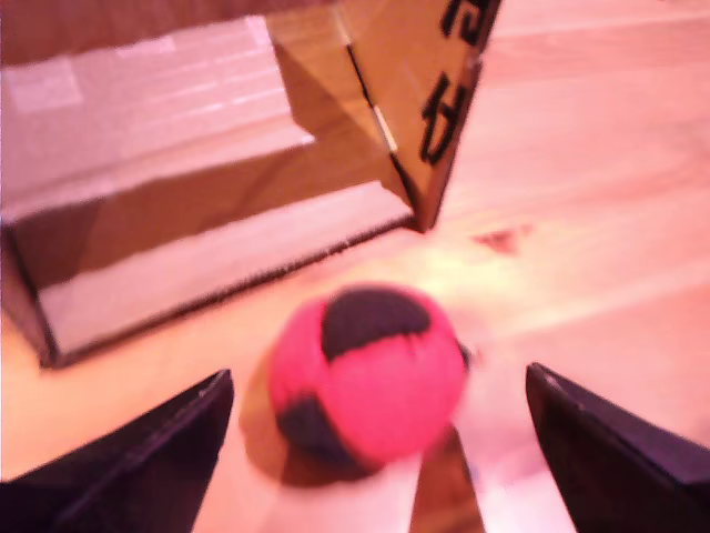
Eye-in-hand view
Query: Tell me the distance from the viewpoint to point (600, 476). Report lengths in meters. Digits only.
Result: 0.093
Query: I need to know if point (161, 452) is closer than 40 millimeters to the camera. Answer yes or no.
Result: No.
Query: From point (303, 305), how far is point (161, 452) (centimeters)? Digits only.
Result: 9.2
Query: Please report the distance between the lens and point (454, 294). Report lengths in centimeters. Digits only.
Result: 19.2
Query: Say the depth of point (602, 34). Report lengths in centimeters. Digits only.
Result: 32.0
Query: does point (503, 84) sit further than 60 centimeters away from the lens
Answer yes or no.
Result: No.
